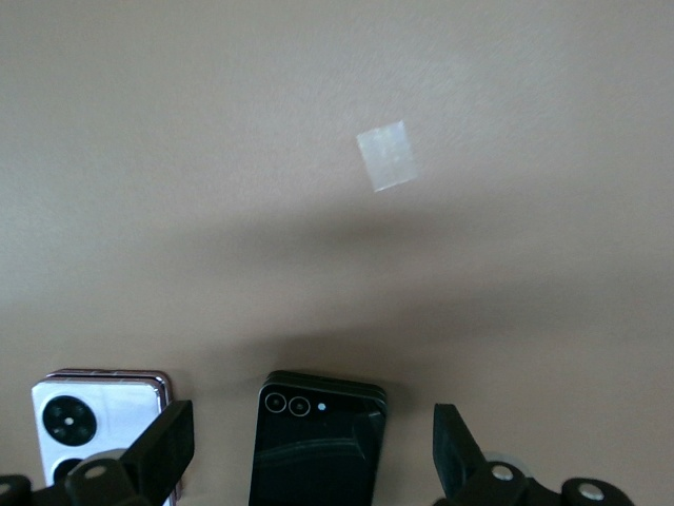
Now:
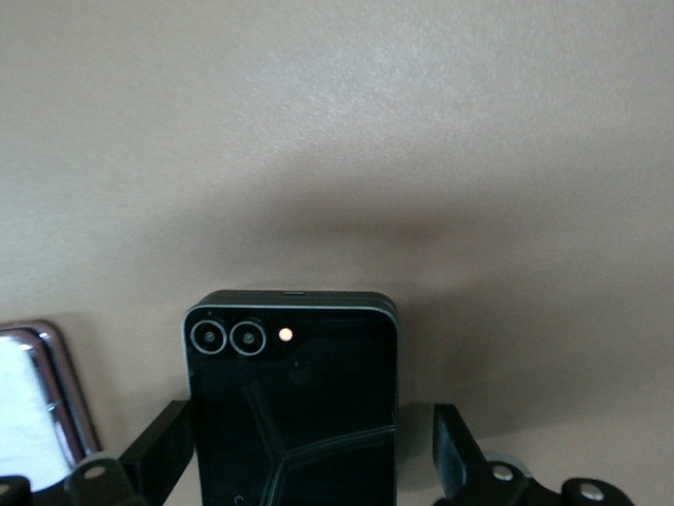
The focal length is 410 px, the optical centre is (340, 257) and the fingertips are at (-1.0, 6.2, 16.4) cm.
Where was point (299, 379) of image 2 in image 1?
[325, 432]
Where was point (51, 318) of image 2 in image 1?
[164, 370]
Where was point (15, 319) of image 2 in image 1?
[143, 369]
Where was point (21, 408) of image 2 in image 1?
[136, 427]
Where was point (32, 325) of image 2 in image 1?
[154, 374]
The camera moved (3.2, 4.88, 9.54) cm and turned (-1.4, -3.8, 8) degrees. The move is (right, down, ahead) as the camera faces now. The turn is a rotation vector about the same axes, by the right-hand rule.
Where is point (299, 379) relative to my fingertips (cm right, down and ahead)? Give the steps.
In image 1: (325, 432)
Lens distortion: small
Corrected for the turn = (325, 432) rotated by (1.4, 3.8, -8) degrees = (376, 419)
Parallax in x = 376 - 299 = 77 px
Pixels from centre = 376 - 340 = 36 px
Depth = (focal length * move right - pixels from centre * move ahead) / parallax = (410 * 3.2 - 36 * 9.54) / 77 = (1312 - 343.44) / 77 = 968.56 / 77 = 12.6 cm
Right of the camera = (x - centre x) * depth / focal length = (299 - 340) * 12.6 / 410 = -1.3 cm
Down from the camera = (y - centre y) * depth / focal length = (379 - 257) * 12.6 / 410 = 3.7 cm
From the fingertips = (right, down, depth) - fingertips = (-1.3, 3.7, 12.6) - (-1.0, 6.2, 16.4) = (-0.3, -2.5, -3.8) cm
Between the fingers? no
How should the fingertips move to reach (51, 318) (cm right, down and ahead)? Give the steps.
In image 1: (164, 370)
Lens distortion: small
Corrected for the turn = (164, 370) rotated by (1.4, 3.8, -8) degrees = (212, 377)
Parallax in x = 212 - 51 = 161 px
Pixels from centre = 212 - 340 = -128 px
Depth = (focal length * move right - pixels from centre * move ahead) / parallax = (410 * 3.2 - (-128) * 9.54) / 161 = (1312 - (-1221.12)) / 161 = 2533.12 / 161 = 15.7 cm
Right of the camera = (x - centre x) * depth / focal length = (51 - 340) * 15.7 / 410 = -11.1 cm
Down from the camera = (y - centre y) * depth / focal length = (318 - 257) * 15.7 / 410 = 2.3 cm
From the fingertips = (right, down, depth) - fingertips = (-11.1, 2.3, 15.7) - (-1.0, 6.2, 16.4) = (-10.1, -3.9, -0.7) cm
Between the fingers? no
